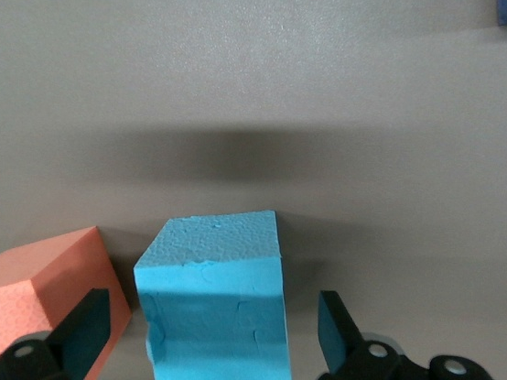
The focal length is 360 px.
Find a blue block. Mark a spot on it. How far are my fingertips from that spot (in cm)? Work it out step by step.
Where the fingertips would meet: pixel (215, 298), depth ≈ 16.4 cm
Blue block: pixel (210, 272), depth ≈ 13.7 cm
Ahead = object depth - fingertip depth = 13.7 - 16.4 = -2.7 cm
Right of the fingertips ≈ 0.0 cm
Down from the fingertips ≈ -2.1 cm
Total distance = √(ahead² + right² + down²) = √((-2.7)² + 0.0² + (-2.1)²) = 3.4 cm
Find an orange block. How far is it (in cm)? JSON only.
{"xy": [18, 295], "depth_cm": 14.1}
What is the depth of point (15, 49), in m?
0.182
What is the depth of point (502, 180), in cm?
18.4
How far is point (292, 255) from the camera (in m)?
0.198
